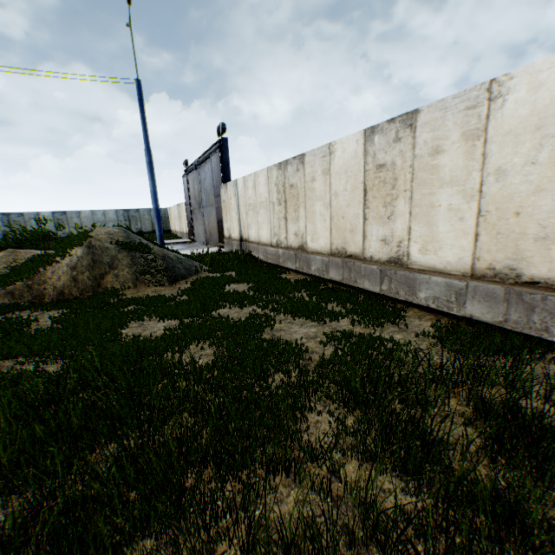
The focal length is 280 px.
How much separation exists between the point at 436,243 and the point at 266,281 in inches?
185

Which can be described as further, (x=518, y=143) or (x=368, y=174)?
(x=368, y=174)

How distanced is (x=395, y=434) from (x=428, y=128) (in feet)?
16.5

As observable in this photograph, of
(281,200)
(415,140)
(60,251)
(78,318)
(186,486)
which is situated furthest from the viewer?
(281,200)

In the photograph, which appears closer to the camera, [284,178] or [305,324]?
[305,324]

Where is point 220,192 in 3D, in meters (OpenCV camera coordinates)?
(-3.21, -4.83, 15.68)

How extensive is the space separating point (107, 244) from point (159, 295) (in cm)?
263

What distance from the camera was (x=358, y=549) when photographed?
67.9 inches

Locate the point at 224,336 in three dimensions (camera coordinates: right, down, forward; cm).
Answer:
(-92, 101, 477)

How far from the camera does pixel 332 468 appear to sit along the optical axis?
2199mm

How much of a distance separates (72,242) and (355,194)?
812cm

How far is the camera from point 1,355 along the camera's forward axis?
168 inches

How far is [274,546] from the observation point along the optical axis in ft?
5.78

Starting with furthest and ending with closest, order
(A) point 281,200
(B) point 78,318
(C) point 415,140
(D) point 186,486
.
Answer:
(A) point 281,200
(B) point 78,318
(C) point 415,140
(D) point 186,486

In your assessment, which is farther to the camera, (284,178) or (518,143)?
(284,178)

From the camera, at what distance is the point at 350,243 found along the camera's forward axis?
7066mm

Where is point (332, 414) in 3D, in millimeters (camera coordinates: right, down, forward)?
(555, 1377, 2797)

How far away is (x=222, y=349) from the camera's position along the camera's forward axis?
4.25 meters

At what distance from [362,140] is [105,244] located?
7.82 metres

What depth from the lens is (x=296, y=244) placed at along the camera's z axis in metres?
9.39

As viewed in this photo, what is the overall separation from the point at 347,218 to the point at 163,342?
16.8 feet

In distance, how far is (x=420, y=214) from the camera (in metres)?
5.29

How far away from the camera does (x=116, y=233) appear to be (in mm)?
9156
